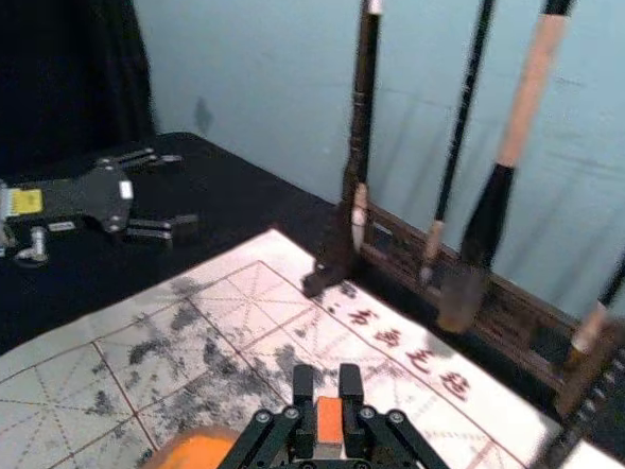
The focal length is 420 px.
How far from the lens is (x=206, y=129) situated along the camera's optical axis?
79.9 centimetres

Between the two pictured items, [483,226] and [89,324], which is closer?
[483,226]

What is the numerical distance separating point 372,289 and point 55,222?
0.306m

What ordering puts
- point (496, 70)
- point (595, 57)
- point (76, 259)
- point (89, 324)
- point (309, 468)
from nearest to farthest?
1. point (309, 468)
2. point (595, 57)
3. point (496, 70)
4. point (89, 324)
5. point (76, 259)

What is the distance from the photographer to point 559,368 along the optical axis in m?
0.296

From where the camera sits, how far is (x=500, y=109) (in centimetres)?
38.6

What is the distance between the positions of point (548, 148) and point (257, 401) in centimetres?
33.0

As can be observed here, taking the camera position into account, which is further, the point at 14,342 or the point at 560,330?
the point at 14,342

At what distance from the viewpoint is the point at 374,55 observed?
0.314 m

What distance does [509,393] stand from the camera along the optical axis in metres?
0.342

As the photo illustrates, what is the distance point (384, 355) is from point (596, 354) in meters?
0.165

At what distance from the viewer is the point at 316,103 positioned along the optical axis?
557mm

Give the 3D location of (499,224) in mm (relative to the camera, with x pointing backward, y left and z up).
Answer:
(-271, -120, 6)

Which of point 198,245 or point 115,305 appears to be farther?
point 198,245

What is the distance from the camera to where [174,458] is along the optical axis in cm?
28.3

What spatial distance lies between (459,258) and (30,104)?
2.910 ft

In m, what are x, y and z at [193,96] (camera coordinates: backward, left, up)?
(-0.789, 0.224, 0.261)

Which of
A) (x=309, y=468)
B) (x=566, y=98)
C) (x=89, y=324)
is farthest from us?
(x=89, y=324)

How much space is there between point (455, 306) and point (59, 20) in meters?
0.882

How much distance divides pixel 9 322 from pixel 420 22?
50.4cm

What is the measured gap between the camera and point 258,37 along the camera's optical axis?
59.7 centimetres

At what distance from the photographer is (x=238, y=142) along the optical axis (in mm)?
732

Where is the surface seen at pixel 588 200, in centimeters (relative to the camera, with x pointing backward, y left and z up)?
(-35.9, -23.6, 2.9)
